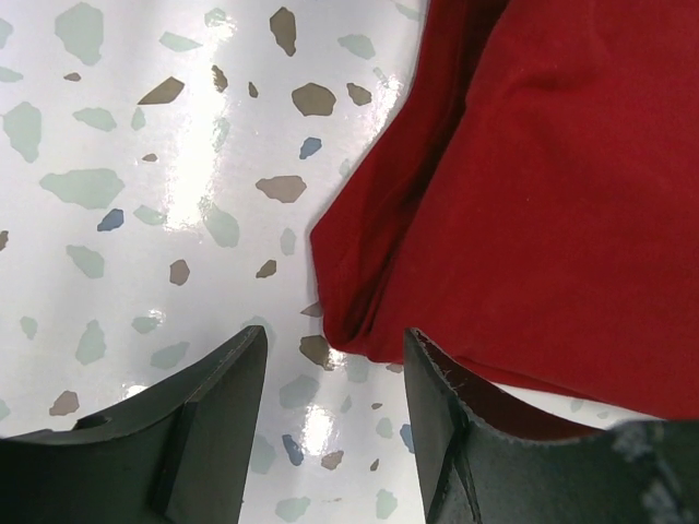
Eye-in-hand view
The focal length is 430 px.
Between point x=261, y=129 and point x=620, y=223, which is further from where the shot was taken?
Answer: Point x=620, y=223
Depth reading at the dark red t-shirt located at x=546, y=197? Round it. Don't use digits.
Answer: Twenty centimetres
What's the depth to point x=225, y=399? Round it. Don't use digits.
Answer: Ten centimetres
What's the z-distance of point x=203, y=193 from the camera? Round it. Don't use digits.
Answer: Seventeen centimetres
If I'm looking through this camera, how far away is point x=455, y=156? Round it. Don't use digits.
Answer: Eighteen centimetres
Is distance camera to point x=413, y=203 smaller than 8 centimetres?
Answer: No
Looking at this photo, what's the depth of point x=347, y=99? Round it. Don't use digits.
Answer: Nineteen centimetres
